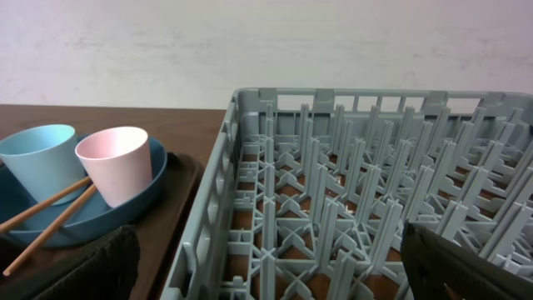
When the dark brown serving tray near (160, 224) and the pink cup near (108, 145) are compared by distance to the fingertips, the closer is the dark brown serving tray.
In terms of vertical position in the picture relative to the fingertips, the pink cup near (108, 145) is further up.
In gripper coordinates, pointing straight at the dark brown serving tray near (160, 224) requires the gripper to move down.
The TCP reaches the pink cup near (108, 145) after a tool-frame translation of 192 mm to the left, 62 mm down and 228 mm forward.
